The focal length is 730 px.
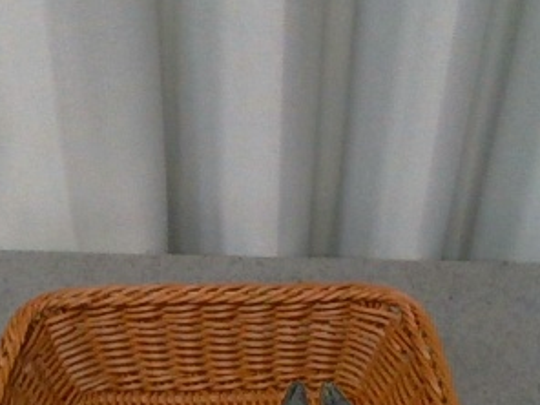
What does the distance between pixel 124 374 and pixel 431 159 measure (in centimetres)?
28.5

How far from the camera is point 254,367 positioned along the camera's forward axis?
1.458ft

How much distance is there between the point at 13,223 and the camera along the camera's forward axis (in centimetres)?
58.7

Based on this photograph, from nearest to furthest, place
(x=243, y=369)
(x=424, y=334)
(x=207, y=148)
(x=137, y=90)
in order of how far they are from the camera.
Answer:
1. (x=424, y=334)
2. (x=243, y=369)
3. (x=137, y=90)
4. (x=207, y=148)

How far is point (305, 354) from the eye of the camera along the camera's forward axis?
1.466 feet

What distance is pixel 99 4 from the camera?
48.2cm

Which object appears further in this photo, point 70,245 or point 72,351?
point 70,245

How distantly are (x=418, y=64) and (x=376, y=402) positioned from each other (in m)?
0.25

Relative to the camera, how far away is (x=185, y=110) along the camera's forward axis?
1.829ft

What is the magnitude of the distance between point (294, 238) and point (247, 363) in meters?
0.18

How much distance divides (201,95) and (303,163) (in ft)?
0.31

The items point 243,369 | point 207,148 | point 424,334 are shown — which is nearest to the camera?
point 424,334

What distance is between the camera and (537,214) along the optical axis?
1.991 feet

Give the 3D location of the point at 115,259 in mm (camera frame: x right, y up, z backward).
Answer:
(-127, -48, -593)

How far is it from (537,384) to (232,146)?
0.27m

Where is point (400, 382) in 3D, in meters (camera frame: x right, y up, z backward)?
(0.073, -0.101, -0.407)

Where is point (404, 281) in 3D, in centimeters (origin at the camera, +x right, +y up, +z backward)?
(10.6, -6.4, -58.4)

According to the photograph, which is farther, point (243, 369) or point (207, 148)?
point (207, 148)

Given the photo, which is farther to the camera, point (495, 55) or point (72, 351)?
point (495, 55)

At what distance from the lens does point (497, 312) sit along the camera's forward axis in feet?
1.80

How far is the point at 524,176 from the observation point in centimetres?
60.0

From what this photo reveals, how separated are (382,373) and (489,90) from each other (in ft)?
0.84

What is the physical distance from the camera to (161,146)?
0.56 meters
